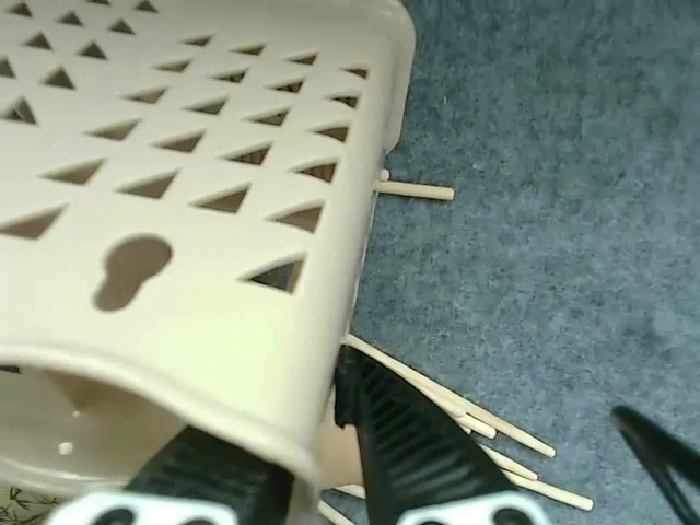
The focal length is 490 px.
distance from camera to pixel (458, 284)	24.0 cm.
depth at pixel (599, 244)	23.3 cm.
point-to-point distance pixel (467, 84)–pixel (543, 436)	17.7 cm.
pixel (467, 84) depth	22.5 cm.
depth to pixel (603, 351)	24.3 cm.
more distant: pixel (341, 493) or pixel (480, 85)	Pixel (341, 493).
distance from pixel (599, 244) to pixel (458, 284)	6.8 cm.
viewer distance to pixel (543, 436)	25.2 cm.
